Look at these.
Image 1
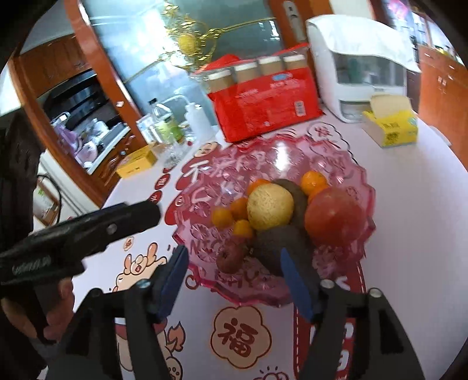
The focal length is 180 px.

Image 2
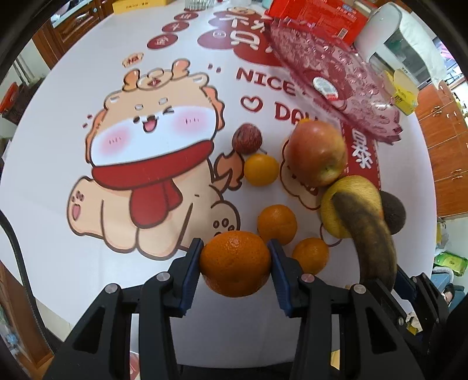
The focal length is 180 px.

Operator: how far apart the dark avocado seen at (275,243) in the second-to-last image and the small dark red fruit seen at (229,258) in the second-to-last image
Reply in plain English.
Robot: Close to 6.0 cm.
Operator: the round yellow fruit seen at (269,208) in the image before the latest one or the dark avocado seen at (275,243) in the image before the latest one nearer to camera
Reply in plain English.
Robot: The dark avocado is closest.
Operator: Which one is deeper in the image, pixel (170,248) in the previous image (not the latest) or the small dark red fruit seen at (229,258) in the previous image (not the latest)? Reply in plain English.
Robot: Pixel (170,248) in the previous image (not the latest) is further.
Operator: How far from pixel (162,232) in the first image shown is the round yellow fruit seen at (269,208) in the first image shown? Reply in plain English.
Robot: I get 24.4 cm.
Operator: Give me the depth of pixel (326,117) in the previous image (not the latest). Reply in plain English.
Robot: 42.3 cm from the camera.
